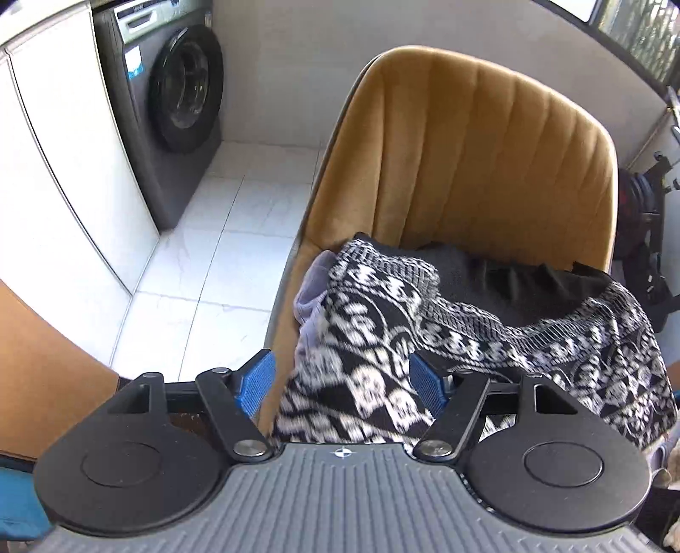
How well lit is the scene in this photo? Brightly lit
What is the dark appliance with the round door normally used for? Washing clothes
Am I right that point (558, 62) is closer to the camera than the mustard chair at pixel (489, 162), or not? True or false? false
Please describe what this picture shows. A gripper with blue-tipped fingers is held in front of a tan upholstered chair with a black and white patterned garment on it, in a tiled room with a front-loading washing machine.
